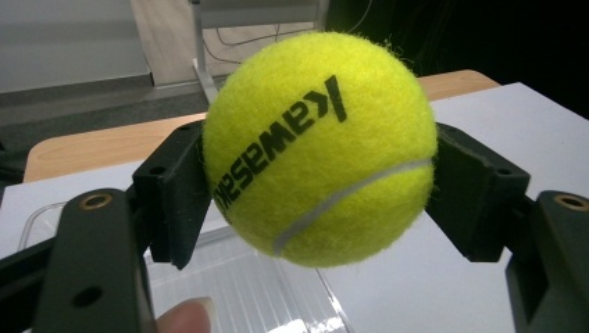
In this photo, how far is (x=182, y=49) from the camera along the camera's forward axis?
2.060 m

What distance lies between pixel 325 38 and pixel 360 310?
0.729 ft

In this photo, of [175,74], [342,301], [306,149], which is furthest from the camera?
[175,74]

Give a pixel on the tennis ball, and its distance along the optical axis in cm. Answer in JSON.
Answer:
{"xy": [320, 147], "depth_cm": 7.3}

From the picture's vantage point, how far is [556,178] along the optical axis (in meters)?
0.393

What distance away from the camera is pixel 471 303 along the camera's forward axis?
0.837 ft

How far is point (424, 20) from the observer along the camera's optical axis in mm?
1491

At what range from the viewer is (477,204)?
0.080 m

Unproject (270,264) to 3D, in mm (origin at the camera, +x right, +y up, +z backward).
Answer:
(-21, -84, -260)

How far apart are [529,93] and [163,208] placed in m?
0.696

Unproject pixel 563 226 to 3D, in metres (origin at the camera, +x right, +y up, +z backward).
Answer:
(0.057, -0.013, -0.063)

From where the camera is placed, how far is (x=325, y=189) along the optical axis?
0.075 meters

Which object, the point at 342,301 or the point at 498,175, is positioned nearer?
the point at 498,175

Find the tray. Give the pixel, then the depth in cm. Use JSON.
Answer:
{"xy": [252, 292], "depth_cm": 24.0}

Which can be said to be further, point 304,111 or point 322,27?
point 322,27

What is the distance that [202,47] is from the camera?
1.708m

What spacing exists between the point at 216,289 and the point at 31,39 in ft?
5.602

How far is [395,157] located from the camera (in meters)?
0.076

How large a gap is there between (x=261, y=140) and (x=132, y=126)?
39.0cm
